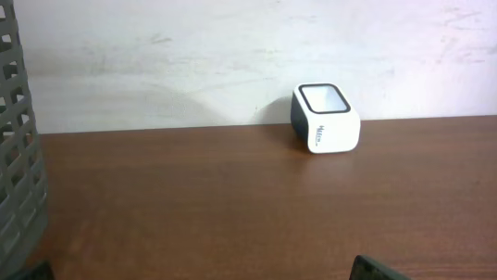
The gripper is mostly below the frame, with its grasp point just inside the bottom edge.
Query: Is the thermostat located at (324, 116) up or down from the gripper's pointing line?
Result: Go down.
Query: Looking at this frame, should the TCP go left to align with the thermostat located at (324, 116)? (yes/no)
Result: no
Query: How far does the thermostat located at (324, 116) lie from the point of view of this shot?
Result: 48.3cm from the camera.
